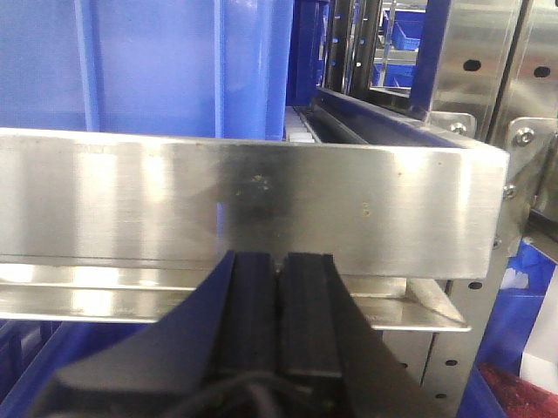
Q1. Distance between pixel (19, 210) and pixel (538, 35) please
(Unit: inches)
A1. 13.7 in

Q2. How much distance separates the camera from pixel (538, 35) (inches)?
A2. 12.0 in

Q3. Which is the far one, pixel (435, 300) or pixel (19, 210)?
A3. pixel (435, 300)

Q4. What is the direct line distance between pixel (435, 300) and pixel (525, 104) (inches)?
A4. 6.7 in

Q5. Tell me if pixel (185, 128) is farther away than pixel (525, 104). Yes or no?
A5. no

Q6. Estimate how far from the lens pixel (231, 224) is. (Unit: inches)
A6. 8.5 in

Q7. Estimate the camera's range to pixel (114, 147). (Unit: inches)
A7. 8.3 in

